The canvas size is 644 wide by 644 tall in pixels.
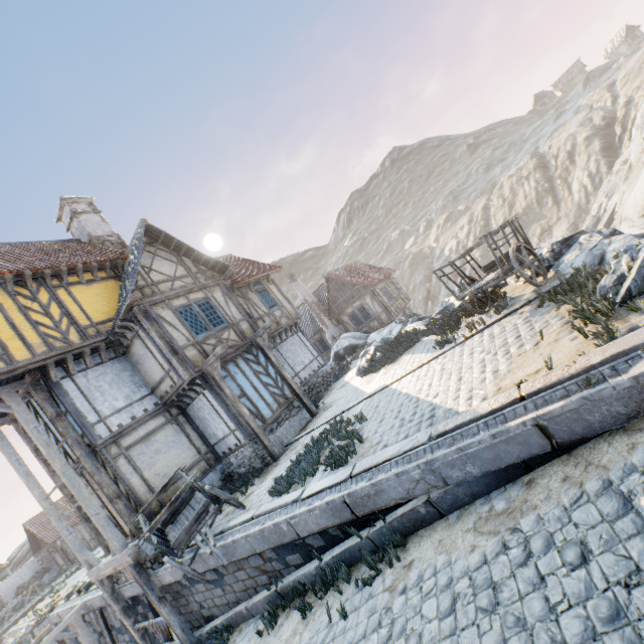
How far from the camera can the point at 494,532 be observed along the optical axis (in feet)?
12.0

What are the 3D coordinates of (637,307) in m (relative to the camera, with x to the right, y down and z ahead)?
(4.07, -0.19, 4.15)

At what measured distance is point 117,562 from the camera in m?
9.26

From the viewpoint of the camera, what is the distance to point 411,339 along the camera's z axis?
1184 cm

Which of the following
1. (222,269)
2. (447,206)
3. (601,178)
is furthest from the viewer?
(447,206)

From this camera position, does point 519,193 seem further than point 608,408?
Yes

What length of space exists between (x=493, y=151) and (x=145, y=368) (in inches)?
3618

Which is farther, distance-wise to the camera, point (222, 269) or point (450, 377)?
point (222, 269)

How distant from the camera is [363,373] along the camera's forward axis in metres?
12.9

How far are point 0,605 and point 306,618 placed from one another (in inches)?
1652

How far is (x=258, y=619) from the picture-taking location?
23.8 feet

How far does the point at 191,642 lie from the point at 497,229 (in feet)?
44.9

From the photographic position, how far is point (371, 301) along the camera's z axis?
24391mm

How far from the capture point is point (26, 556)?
40.3m

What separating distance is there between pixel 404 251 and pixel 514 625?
74.6 m

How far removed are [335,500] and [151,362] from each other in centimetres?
884

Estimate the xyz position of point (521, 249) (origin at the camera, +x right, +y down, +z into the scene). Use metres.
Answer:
(4.89, -1.79, 7.88)

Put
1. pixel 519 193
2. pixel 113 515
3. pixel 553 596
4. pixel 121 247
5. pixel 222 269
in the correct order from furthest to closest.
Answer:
1. pixel 519 193
2. pixel 121 247
3. pixel 222 269
4. pixel 113 515
5. pixel 553 596

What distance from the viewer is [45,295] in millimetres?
10766

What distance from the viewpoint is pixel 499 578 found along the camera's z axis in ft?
10.5

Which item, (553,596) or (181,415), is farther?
(181,415)

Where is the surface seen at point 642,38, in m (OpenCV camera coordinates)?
(52.41, -46.32, 52.66)

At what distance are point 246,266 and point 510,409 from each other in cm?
1644
